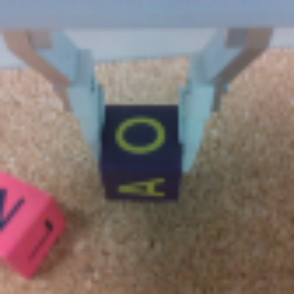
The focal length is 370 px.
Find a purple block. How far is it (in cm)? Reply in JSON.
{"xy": [141, 152], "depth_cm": 18.2}
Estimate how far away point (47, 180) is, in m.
0.228
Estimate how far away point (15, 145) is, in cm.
24.3
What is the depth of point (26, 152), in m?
0.240
